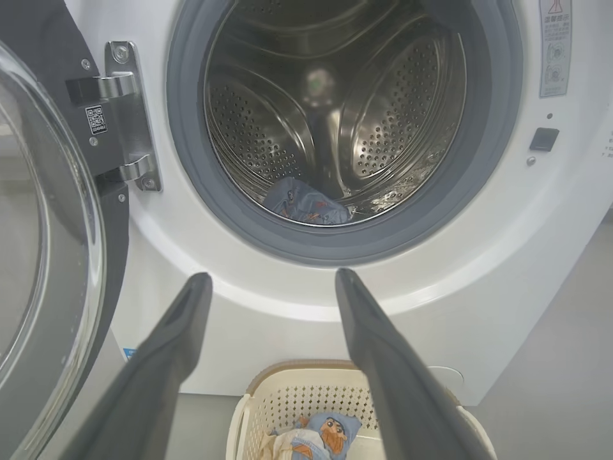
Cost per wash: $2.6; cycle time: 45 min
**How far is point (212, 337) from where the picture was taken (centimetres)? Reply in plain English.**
I'd estimate 42.3 centimetres.

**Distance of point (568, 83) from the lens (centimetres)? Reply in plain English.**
Close to 29.8 centimetres.

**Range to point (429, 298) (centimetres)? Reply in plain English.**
It's about 40.1 centimetres away.

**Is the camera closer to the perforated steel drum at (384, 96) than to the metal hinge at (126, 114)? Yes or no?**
no

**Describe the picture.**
A gripper faces an open front-loading machine with a blue cloth in its metal drum, above a basket holding more cloth items.

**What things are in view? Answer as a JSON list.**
["washing machine", "open door", "metal drum", "hinge", "cloth items", "laundry basket", "gripper fingers"]

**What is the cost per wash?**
$2.6

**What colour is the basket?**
Cream

